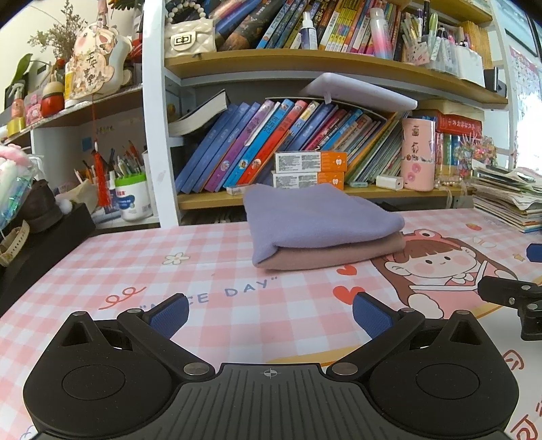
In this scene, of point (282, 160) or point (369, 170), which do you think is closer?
point (282, 160)

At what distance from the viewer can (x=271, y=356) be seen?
0.178 metres

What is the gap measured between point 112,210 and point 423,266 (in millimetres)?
655

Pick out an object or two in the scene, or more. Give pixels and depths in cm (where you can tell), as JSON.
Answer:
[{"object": "folded lavender cloth", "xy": [315, 217], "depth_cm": 29.6}, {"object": "bookshelf", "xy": [325, 58], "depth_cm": 39.3}, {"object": "folded mauve-pink cloth", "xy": [335, 255], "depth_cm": 29.1}, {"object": "black box", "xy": [44, 244]}, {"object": "pink checked desk mat", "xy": [102, 271], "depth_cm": 31.0}]

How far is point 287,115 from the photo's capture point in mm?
495

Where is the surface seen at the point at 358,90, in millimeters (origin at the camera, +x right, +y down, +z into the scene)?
(159, -264, 391)

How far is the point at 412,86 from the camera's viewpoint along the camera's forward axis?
1.650ft

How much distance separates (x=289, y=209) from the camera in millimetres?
330

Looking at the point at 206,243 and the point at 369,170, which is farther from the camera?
the point at 369,170

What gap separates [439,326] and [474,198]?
63.0 cm

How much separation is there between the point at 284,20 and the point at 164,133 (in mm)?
362

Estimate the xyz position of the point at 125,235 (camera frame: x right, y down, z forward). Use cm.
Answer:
(-28.6, 0.2, 44.1)

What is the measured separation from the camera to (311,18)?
1.285 ft

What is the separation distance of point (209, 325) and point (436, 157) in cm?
67.2

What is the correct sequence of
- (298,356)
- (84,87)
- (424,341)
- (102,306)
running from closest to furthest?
(424,341) → (298,356) → (102,306) → (84,87)

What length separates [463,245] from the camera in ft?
1.054

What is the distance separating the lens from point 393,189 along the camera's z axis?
49.9 centimetres

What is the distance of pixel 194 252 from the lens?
1.172 ft
